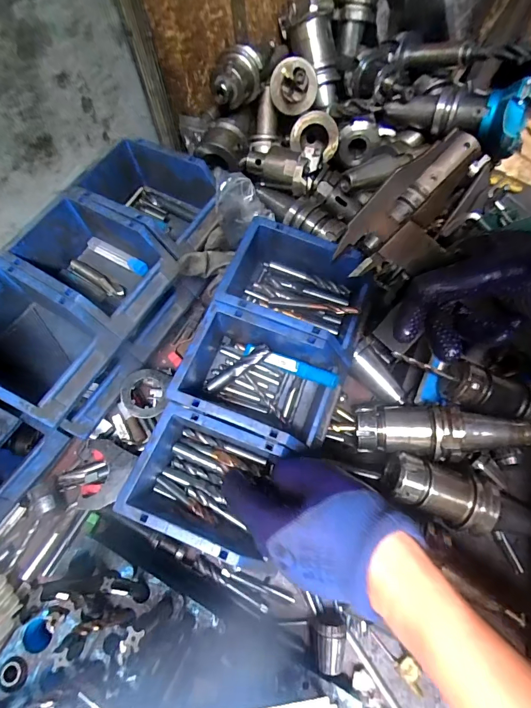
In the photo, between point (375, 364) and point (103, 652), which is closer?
point (103, 652)

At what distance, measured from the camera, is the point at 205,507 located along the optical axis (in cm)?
36.6

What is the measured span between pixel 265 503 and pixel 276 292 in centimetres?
23.1

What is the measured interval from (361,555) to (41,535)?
1.148ft

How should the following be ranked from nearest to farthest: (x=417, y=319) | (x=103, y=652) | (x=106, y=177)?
(x=417, y=319) < (x=103, y=652) < (x=106, y=177)

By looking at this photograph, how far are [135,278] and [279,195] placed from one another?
210mm

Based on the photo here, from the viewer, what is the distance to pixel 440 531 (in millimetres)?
377

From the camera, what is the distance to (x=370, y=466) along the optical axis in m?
0.432

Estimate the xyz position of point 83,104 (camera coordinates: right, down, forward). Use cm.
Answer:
(-19.0, -26.1, 39.7)

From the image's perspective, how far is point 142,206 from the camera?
492 mm

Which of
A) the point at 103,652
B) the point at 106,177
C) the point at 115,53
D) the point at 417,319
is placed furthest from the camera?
the point at 106,177

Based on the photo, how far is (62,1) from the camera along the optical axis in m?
0.334

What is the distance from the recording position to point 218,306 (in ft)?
1.221

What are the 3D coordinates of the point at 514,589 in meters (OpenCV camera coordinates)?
(0.242, 0.229, 0.370)

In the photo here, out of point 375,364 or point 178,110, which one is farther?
point 178,110

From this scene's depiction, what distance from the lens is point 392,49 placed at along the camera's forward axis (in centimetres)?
51.8

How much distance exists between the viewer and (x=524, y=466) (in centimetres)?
41.6

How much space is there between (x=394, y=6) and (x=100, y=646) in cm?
85.5

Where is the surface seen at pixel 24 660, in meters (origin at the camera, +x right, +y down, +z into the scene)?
(-0.206, 0.262, 0.326)

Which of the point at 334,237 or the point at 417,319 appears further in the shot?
the point at 334,237

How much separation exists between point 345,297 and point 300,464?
0.206 metres

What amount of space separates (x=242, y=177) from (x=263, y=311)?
0.167m

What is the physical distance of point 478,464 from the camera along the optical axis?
41.4 centimetres
